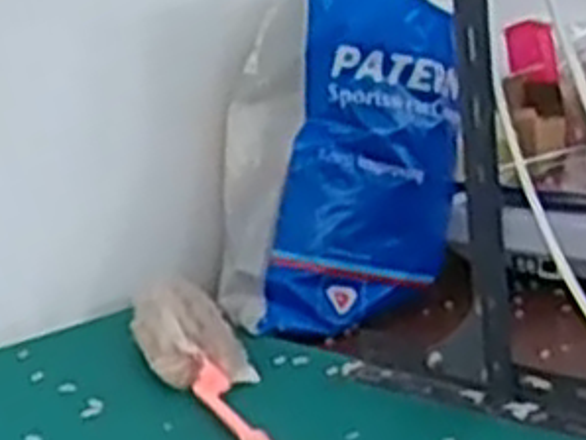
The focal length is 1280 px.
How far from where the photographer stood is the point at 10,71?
1141 mm

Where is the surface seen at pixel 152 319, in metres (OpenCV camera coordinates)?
(-0.116, 0.082, 1.073)

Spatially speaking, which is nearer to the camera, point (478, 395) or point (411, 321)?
point (478, 395)

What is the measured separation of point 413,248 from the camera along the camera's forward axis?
1217 mm

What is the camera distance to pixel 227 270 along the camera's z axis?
121.8 centimetres

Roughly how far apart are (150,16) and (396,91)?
0.792 feet

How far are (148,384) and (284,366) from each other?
4.58 inches

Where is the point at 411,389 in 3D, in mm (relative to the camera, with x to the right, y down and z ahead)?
(92, 131, 994)

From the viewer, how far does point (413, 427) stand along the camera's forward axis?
3.022ft

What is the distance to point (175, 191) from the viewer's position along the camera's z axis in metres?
1.24

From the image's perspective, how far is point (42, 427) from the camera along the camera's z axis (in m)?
0.95

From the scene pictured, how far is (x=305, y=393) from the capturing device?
99.7cm

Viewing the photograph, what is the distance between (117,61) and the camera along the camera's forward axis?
1.19 meters

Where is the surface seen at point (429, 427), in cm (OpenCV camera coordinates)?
(9.7, 14.7, 91.4)

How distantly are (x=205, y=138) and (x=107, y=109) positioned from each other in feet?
0.34

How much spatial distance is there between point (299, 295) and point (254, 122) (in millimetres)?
171

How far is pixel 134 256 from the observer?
1.22m

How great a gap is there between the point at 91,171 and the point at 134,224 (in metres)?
0.07

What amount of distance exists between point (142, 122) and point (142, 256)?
12.7 centimetres
